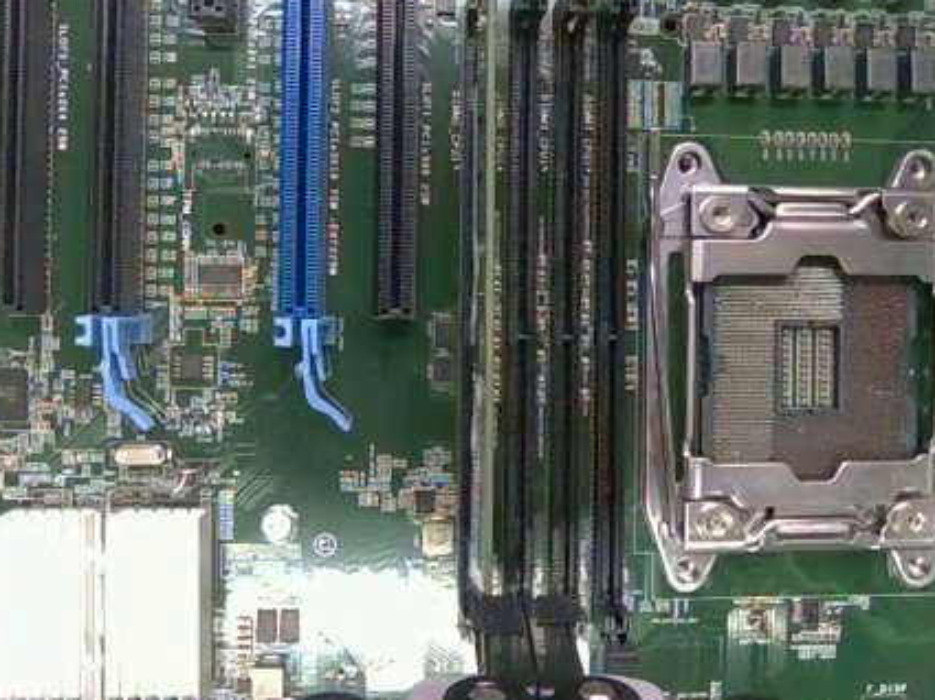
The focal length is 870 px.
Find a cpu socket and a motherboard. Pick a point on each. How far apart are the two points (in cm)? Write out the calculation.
Cpu socket: pixel (815, 419), depth ≈ 20.2 cm
Motherboard: pixel (408, 199), depth ≈ 19.7 cm
Offset in the image plane ≈ 10.7 cm
Depth offset = 20.2 − 19.7 = 0.5 cm
Distance = √(offset in the image plane² + depth offset²) = √(10.7² + 0.5²) = 10.7 cm
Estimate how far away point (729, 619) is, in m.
0.203
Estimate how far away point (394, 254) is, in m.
0.196
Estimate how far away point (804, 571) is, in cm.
20.3
